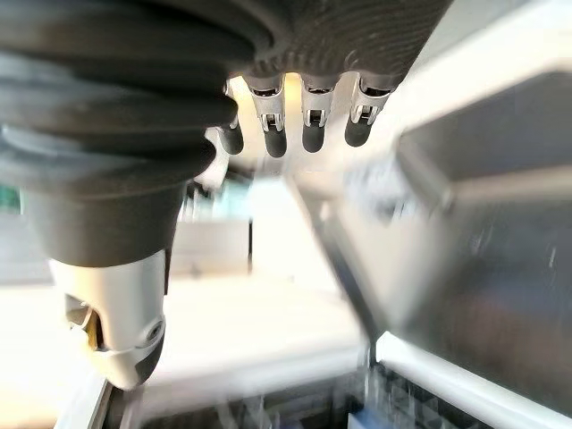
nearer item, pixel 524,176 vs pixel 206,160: pixel 206,160
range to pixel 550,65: 9.9 inches
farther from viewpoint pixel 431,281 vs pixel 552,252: pixel 431,281
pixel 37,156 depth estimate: 2.2 inches
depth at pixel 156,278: 3.5 inches
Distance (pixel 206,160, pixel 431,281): 15.3 inches
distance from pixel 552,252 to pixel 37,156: 14.9 inches
